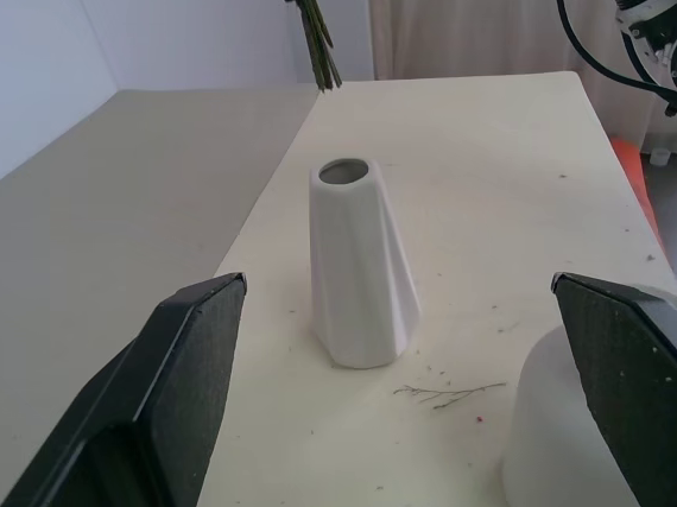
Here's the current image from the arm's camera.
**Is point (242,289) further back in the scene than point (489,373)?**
no

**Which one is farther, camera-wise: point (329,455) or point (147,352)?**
Probably point (329,455).

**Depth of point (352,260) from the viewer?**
I'd say 27.9 cm.

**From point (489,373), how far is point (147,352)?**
Around 28.8 cm.

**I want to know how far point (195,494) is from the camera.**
It's about 7.3 cm away.

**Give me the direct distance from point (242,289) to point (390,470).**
Around 21.8 cm, point to point.

